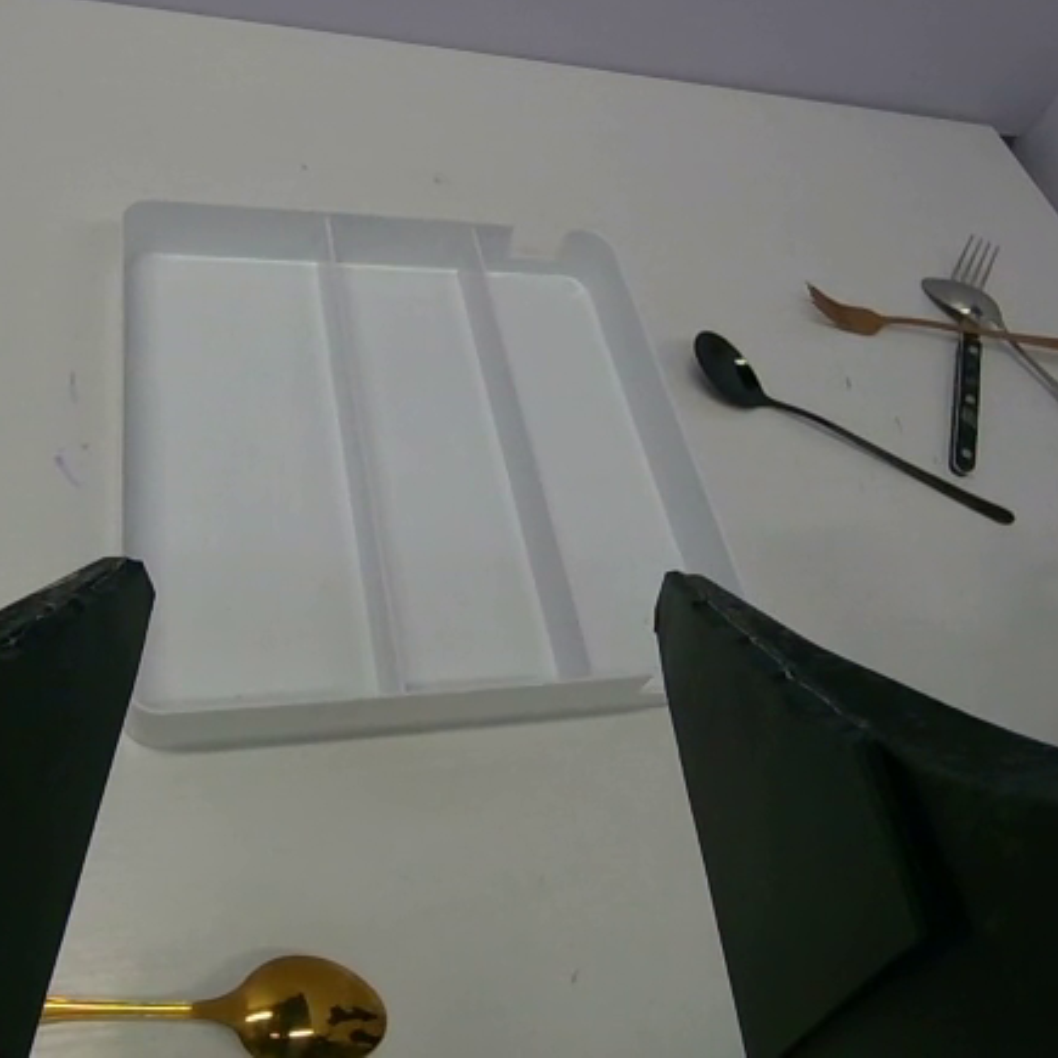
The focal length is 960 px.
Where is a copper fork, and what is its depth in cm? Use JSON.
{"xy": [854, 317], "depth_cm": 60.5}
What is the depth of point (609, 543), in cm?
46.0
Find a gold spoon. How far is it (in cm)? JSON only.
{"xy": [302, 1008], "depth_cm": 31.4}
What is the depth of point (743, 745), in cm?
10.9
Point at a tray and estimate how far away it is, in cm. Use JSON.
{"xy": [412, 504], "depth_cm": 44.4}
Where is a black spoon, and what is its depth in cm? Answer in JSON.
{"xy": [723, 366], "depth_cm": 52.7}
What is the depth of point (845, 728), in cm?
8.4
